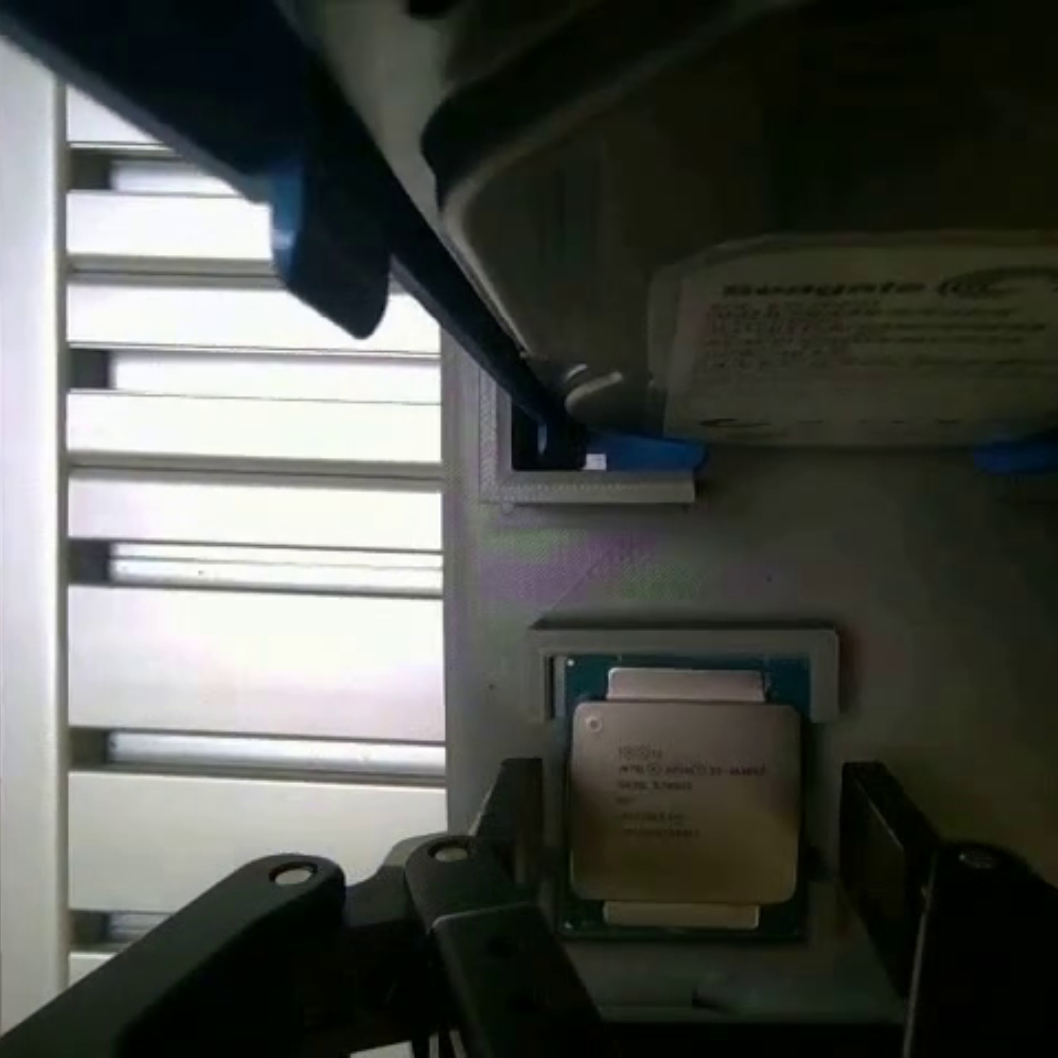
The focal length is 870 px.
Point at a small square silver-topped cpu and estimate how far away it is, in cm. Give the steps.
Location: (682, 787)
Endpoints: (569, 799), (798, 805)
Size in pixels = sqrt((798 - 569)^2 + (805 - 799)^2) = 229 px
Actual size: about 4.1 cm
Depth = focal length * actual size / size in pixels = 870 * 4.1 / 229 = 15.6 cm
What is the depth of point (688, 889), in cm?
15.7
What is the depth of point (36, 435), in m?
0.178
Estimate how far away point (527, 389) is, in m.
0.107
